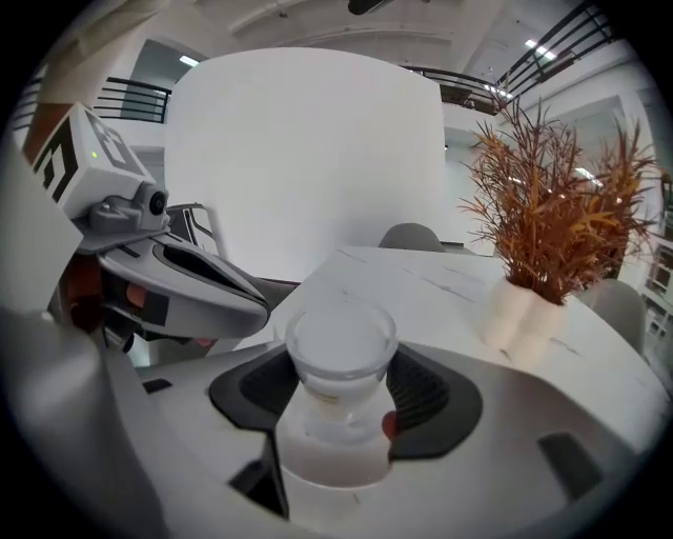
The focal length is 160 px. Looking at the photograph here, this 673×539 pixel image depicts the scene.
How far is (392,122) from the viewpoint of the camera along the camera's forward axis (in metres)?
0.907

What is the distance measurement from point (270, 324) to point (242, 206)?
1619 millimetres

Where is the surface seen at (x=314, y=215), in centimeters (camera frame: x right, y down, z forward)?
(-20.4, -43.5, 129.9)

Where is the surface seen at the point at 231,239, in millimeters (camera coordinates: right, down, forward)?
(-1197, -304, 1567)

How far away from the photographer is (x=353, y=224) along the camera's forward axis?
1271 mm

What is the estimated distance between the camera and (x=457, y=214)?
10.667ft

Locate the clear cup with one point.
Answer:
(343, 341)

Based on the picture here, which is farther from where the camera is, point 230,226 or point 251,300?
point 230,226

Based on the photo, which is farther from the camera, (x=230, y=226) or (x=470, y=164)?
(x=470, y=164)

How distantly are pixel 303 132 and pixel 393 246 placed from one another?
1.151m

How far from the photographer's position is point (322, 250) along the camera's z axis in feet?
4.661

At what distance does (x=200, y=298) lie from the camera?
70 mm

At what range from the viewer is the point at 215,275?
0.353 ft

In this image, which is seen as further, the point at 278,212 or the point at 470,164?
the point at 470,164

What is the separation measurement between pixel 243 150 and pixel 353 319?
1.767 meters

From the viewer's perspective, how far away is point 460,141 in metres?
2.596

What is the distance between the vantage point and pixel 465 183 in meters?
2.948

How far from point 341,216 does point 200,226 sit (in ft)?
5.258
